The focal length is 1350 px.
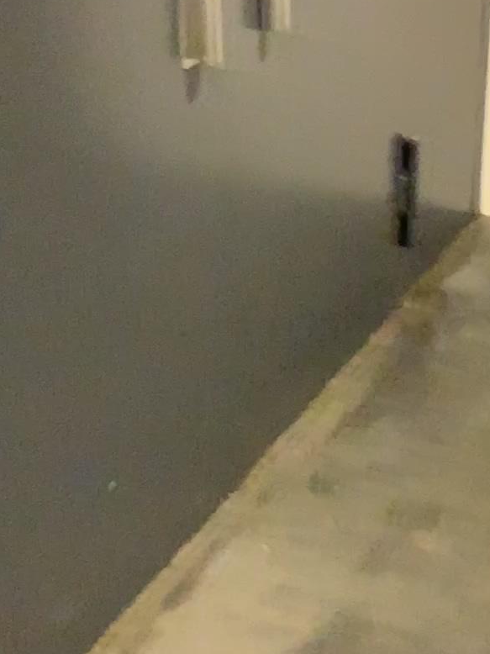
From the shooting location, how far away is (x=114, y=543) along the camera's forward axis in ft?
7.75

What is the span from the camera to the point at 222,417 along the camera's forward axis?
105 inches

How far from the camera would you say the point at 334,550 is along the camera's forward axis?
252cm

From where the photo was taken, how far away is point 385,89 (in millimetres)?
3179

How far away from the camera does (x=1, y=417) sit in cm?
197

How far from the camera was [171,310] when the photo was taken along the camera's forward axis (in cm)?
240

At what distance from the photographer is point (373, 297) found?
3358 mm

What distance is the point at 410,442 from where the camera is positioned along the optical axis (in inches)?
112
